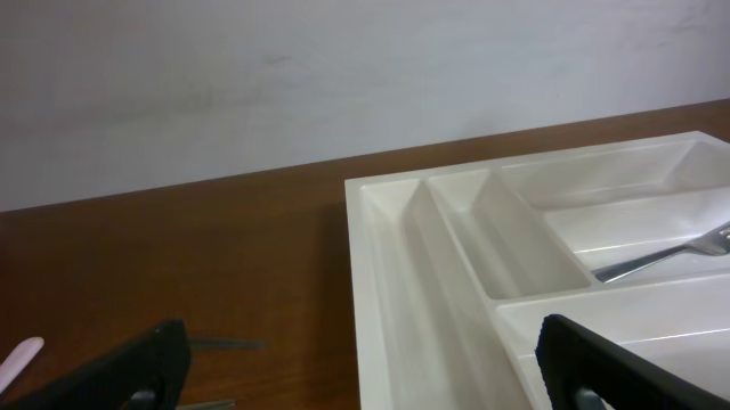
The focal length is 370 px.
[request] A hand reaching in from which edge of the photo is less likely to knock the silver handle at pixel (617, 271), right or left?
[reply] Left.
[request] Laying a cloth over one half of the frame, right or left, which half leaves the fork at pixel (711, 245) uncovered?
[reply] Left.
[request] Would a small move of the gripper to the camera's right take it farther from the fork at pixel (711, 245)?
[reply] No.
